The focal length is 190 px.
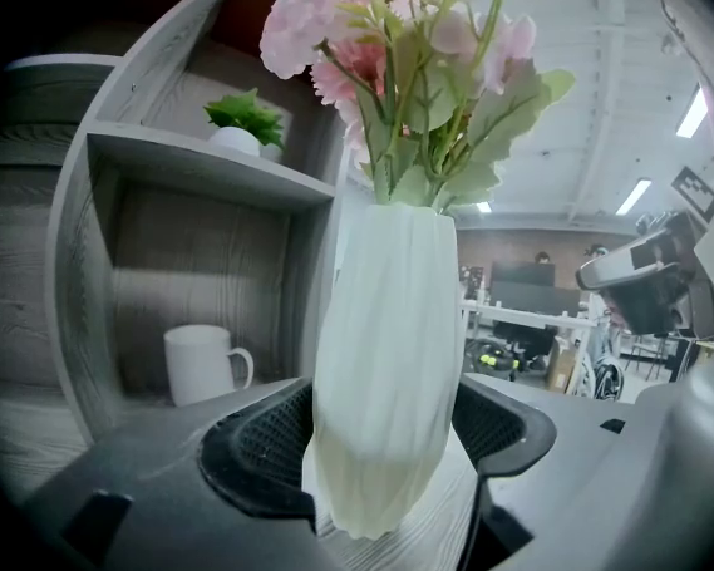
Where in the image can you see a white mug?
[203,362]

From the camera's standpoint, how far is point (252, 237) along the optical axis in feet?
0.864

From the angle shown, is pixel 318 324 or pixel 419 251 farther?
pixel 318 324

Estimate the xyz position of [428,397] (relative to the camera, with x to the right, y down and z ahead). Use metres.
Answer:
(0.030, 0.048, 0.071)

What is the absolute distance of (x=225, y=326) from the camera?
0.251 metres

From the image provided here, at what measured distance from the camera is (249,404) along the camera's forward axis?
66 millimetres

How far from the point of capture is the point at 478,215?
3.433 meters

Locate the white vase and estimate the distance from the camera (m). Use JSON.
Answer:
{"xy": [385, 330], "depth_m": 0.075}

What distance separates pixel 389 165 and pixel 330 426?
0.134 metres

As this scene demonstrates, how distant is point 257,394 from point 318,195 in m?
0.189

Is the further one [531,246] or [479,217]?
[479,217]

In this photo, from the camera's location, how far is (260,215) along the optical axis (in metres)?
0.262

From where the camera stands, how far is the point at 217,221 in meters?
0.228

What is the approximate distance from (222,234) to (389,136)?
25.6cm

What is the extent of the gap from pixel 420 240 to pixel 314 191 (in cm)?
15.1

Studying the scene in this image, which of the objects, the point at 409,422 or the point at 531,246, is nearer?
the point at 409,422

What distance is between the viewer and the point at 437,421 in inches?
2.83

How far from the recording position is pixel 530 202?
2.701 m

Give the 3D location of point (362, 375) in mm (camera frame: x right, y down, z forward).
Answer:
(2, 38, 75)
